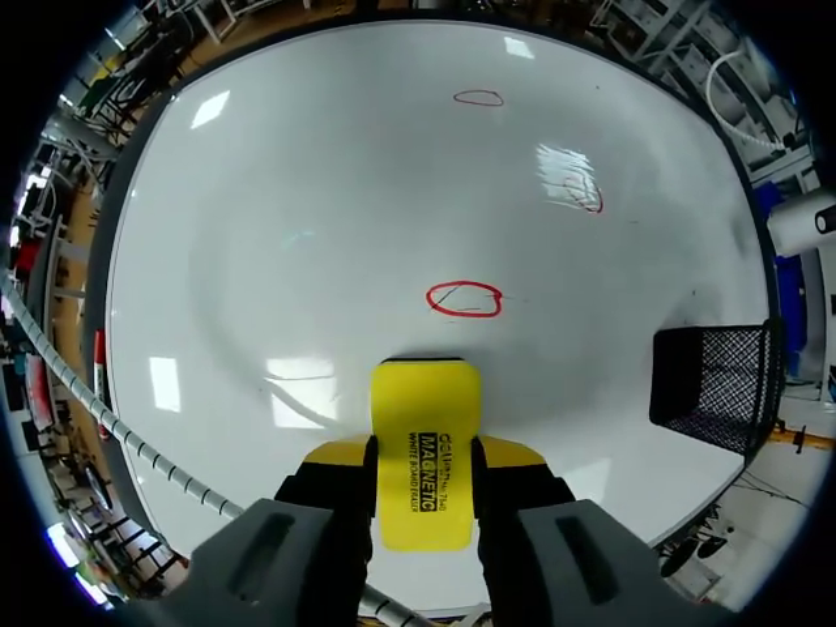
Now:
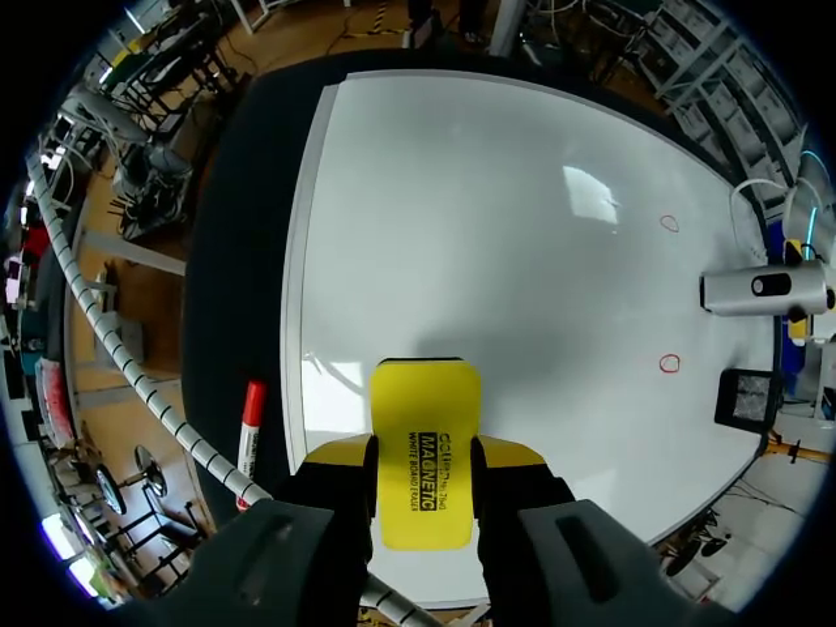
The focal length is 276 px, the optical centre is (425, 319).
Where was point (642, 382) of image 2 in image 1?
[375, 327]
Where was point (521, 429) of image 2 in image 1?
[199, 371]
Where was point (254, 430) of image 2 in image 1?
[99, 367]
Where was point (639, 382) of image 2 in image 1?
[368, 327]
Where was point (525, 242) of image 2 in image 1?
[220, 178]
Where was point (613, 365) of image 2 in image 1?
[303, 296]
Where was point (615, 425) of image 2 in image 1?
[324, 396]
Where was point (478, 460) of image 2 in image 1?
on the gripper
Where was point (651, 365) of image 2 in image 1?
[399, 298]
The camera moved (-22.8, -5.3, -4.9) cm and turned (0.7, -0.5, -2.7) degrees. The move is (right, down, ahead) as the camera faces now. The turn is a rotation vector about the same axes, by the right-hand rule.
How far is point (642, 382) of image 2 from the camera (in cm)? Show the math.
In image 1: (375, 327)
Lens distortion: too large to triangulate
Depth by eye ≈ 19.4 cm
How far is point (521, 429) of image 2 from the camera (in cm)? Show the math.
In image 1: (199, 371)
Lens distortion: too large to triangulate
Depth by eye ≈ 18.9 cm
